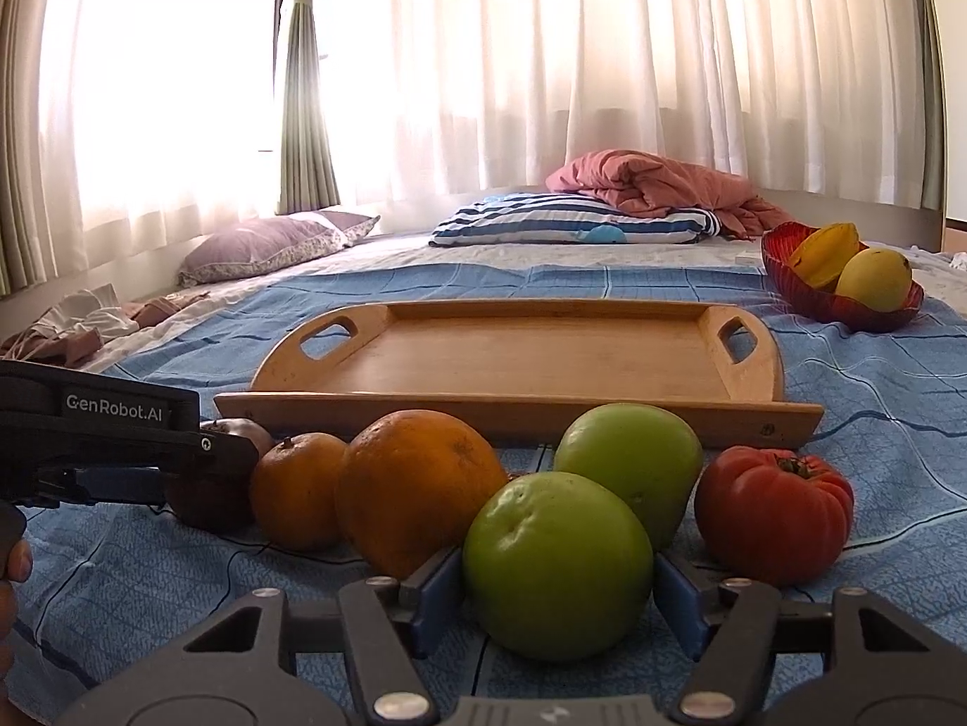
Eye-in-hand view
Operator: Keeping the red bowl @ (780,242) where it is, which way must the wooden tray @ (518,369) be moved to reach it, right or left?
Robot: right
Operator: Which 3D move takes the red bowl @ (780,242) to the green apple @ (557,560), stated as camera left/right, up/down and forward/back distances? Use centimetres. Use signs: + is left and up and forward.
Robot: [28.4, -26.6, -47.8]
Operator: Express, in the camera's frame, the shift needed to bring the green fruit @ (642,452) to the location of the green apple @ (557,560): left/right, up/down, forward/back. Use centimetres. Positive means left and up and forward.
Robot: [3.0, -2.2, -6.4]
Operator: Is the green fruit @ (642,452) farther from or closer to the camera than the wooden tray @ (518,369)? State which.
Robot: closer
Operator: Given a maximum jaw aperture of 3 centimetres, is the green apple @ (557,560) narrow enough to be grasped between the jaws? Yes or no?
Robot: no
